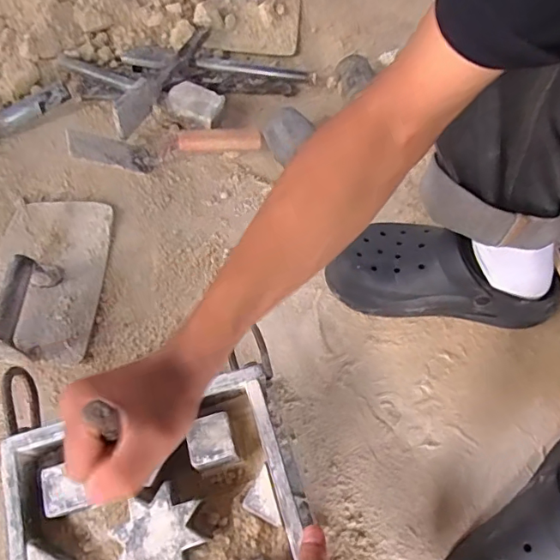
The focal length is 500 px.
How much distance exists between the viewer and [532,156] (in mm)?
441

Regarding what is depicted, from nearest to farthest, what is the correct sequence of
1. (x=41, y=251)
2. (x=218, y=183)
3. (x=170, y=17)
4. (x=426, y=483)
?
1. (x=426, y=483)
2. (x=41, y=251)
3. (x=218, y=183)
4. (x=170, y=17)

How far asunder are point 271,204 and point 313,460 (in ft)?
1.031

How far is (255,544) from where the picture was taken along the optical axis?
419 millimetres

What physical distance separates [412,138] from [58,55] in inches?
26.04

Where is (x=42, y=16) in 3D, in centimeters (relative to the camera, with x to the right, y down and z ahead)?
(-36.0, -39.9, 78.2)

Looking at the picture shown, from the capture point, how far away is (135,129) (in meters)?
0.750

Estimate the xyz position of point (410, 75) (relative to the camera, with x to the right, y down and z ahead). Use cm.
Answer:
(8.8, -13.7, 34.0)

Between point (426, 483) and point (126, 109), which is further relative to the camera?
point (126, 109)

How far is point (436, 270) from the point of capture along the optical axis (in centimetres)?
55.7

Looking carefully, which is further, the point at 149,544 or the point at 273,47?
the point at 273,47

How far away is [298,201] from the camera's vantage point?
14.29 inches

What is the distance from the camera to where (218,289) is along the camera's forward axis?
0.349 metres

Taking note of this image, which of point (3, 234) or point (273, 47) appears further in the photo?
point (273, 47)

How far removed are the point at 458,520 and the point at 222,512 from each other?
0.255 metres

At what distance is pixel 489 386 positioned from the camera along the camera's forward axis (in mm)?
575

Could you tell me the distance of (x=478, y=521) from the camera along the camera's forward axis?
511 millimetres

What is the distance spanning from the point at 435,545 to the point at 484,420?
0.145m

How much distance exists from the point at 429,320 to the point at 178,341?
37.3cm

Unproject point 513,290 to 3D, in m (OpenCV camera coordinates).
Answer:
(0.258, 0.012, 0.550)

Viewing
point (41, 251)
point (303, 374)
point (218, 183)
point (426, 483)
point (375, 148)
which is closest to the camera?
point (375, 148)

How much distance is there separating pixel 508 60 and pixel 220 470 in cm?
40.1

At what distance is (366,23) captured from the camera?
92.0cm
